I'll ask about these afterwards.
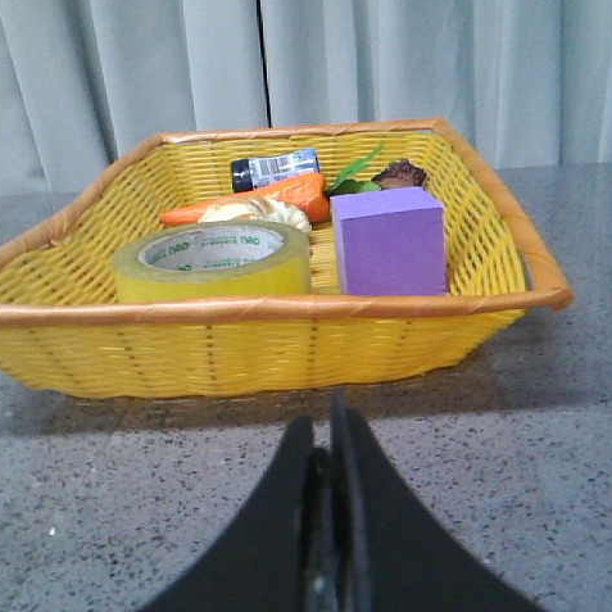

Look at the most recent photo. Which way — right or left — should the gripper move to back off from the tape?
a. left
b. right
b.
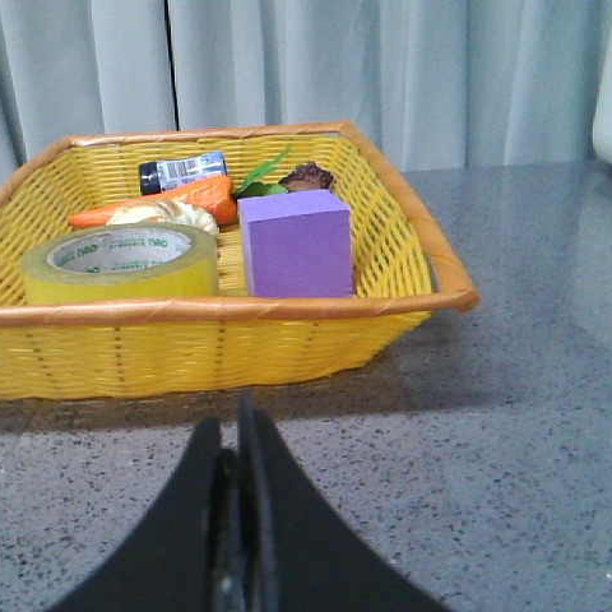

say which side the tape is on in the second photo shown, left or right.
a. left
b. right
a.
